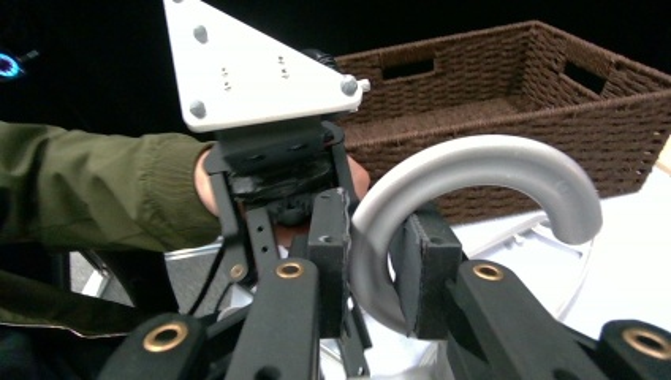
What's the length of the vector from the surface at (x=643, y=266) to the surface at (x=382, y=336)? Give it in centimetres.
24.4 centimetres.

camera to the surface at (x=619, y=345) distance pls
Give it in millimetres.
53 millimetres.

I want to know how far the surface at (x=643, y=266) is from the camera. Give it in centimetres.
30.8 centimetres.

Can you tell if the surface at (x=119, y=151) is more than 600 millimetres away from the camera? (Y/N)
N.

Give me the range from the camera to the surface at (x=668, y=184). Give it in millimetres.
378 millimetres.

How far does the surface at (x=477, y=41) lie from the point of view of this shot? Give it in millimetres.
510 millimetres.

